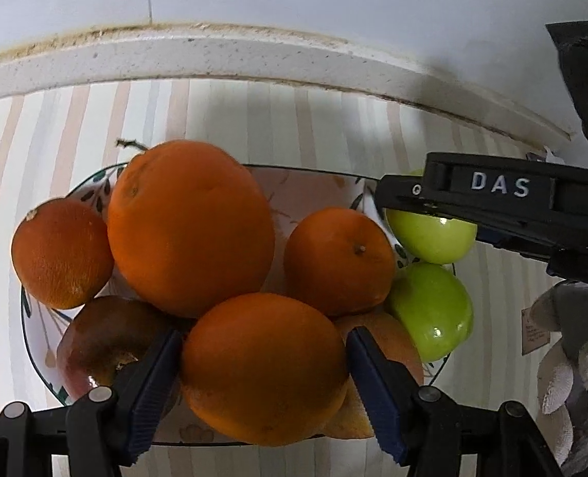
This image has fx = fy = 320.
**From the camera's point of view, which is nearer: the surface at [409, 4] or the surface at [173, 269]?**
The nearer one is the surface at [173, 269].

**Work out how far the surface at [93, 377] is from the camera's viewpoint.**
About 0.098 m from the camera.

**If I'm looking through this camera, how far away is the surface at [431, 222]?**
Estimated at 0.159 m.

**Need depth of the surface at [246, 415] from the camera.**
The camera is 0.085 m from the surface at [246, 415].

